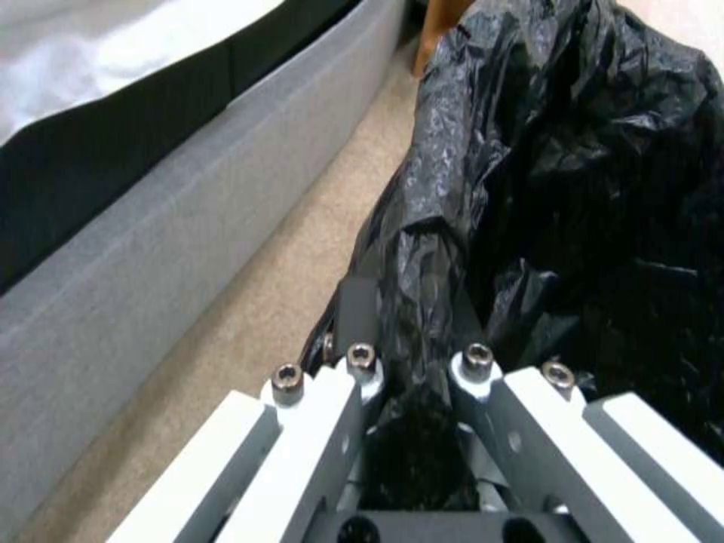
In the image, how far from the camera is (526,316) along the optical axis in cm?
20.5

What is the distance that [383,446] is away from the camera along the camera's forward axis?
96 millimetres

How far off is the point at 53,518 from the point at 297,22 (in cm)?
52.2

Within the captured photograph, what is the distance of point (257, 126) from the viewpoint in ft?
1.475

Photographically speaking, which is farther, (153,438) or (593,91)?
(153,438)

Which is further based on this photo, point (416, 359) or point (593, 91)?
point (593, 91)

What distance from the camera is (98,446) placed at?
38.8cm

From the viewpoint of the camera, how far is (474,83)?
14.5 cm

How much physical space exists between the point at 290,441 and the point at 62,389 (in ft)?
1.152

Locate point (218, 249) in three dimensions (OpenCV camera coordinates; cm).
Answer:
(-18.2, -1.9, 46.4)

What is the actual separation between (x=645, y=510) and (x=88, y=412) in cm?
44.2

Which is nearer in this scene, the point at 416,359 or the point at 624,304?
the point at 416,359

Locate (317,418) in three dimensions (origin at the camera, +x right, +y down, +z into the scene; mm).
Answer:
(-10, 24, 80)

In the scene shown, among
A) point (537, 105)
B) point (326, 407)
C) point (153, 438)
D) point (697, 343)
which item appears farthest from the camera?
point (153, 438)

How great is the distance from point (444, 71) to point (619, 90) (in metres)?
0.083

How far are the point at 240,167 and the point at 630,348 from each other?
1.321ft

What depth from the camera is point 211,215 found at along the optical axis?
426 mm

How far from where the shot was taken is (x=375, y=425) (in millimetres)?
96

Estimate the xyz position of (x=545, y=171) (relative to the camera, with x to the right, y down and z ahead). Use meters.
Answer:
(0.088, -0.035, 0.177)

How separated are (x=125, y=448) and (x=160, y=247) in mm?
171

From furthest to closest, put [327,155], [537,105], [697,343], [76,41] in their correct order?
[327,155]
[76,41]
[697,343]
[537,105]

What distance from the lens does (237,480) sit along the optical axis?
0.075 meters

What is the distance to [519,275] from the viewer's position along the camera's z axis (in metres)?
0.199
